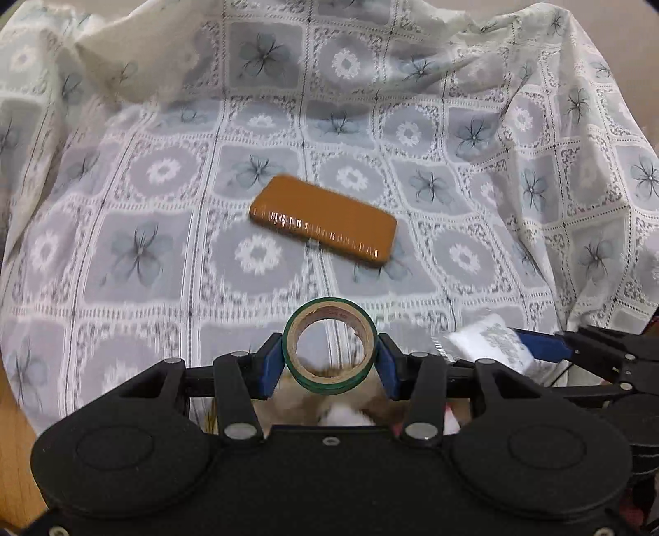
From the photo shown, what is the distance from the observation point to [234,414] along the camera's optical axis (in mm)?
65

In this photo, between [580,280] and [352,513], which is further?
[580,280]

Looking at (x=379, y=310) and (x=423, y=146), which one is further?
(x=423, y=146)

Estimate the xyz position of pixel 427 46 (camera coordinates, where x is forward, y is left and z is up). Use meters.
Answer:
(0.376, -0.151, 0.350)

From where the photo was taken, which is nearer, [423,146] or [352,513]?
[352,513]

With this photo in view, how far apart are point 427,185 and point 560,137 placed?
0.247 m

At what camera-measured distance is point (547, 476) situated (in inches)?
1.43

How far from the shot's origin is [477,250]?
0.366m

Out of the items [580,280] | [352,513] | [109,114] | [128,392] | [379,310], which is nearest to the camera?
[352,513]

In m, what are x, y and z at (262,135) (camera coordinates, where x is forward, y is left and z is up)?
(0.406, 0.100, 0.190)

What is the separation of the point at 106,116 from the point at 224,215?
310mm

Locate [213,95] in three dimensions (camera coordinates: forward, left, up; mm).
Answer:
(400, 185, 270)

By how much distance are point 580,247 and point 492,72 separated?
0.317 m

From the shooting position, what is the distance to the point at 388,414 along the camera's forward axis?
0.234 m

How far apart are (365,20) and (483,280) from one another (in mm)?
392

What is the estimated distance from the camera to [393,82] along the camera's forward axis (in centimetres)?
41.4

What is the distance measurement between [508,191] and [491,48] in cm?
25.5

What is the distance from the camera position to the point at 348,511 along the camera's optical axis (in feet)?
0.129

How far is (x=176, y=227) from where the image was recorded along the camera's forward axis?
0.912 ft

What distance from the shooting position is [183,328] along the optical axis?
0.223 m

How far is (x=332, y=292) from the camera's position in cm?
27.7

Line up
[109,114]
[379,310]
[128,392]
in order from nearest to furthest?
1. [128,392]
2. [379,310]
3. [109,114]

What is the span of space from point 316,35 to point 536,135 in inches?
15.15
